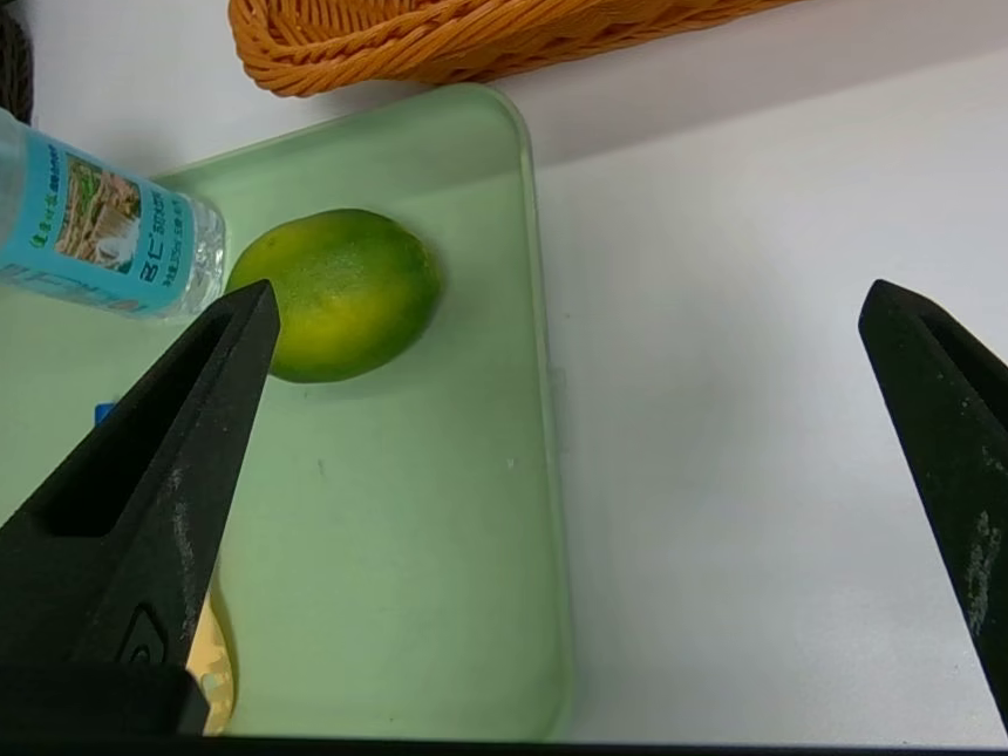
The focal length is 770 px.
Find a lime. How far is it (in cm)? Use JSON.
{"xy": [346, 265], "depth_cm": 27.7}
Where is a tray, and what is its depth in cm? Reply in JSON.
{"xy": [393, 584], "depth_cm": 30.3}
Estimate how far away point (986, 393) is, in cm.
9.7
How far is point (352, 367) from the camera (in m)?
0.291
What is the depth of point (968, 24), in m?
0.275
